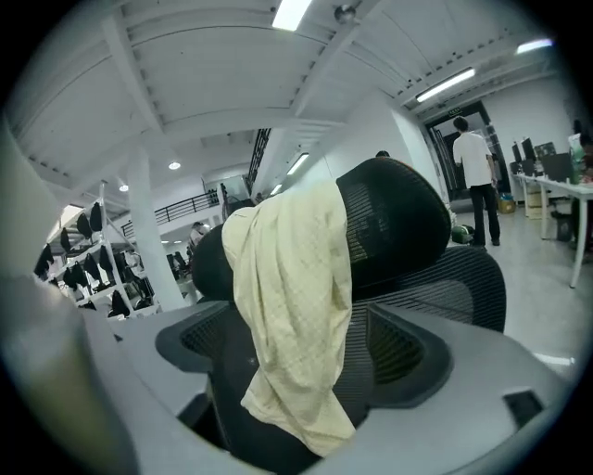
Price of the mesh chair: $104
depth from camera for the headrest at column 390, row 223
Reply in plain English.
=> That's 12.5 centimetres.
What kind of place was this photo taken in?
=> A large open-plan office or workshop
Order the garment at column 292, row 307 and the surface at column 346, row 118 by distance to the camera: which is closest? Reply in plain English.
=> That would be the garment at column 292, row 307.
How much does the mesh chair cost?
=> The mesh chair costs $104.
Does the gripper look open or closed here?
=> The gripper looks open, with its parts spread apart at the edges of the view.
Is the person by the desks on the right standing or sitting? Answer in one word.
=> Standing
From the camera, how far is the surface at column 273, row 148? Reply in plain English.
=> Estimated at 293.6 centimetres.
